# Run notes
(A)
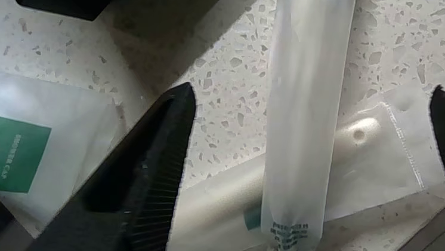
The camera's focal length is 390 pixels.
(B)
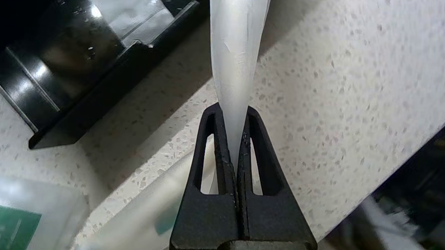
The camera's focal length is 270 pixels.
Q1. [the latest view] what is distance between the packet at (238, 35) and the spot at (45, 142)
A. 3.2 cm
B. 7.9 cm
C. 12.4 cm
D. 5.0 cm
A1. C

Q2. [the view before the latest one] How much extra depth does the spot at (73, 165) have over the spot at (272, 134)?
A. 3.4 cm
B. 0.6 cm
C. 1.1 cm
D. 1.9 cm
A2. A

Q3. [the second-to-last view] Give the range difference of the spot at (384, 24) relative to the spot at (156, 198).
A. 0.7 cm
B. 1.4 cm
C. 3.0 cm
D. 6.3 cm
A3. D

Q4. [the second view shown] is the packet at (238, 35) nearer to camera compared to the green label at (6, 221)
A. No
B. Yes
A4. B

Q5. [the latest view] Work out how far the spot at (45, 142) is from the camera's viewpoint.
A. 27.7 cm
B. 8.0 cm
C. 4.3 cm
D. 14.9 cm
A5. D

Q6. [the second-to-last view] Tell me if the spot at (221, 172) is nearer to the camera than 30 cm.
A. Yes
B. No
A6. A

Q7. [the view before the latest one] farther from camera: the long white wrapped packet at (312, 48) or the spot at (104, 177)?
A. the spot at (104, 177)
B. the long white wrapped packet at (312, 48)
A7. B

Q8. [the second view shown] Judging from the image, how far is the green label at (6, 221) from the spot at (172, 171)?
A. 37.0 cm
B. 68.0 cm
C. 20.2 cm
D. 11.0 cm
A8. D

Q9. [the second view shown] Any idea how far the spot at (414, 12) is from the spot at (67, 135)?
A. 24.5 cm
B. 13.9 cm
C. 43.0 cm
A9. A

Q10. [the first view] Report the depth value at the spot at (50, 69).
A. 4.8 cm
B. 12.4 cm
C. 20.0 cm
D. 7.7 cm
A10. C

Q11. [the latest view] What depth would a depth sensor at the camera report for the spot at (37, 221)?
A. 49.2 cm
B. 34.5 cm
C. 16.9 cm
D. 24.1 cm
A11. C

